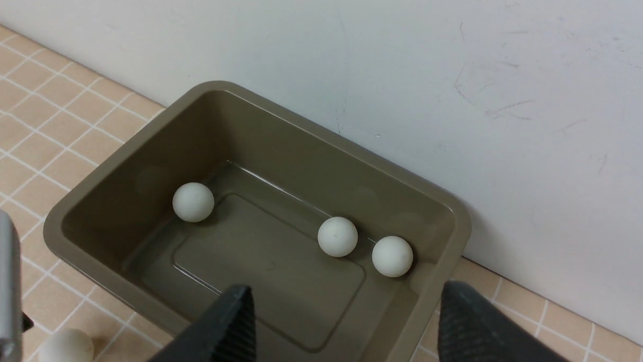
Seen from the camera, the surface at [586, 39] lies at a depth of 29.9cm.
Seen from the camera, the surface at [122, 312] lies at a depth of 45.3cm.
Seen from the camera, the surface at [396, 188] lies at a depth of 45.7cm.
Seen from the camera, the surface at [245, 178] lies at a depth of 55.4cm.
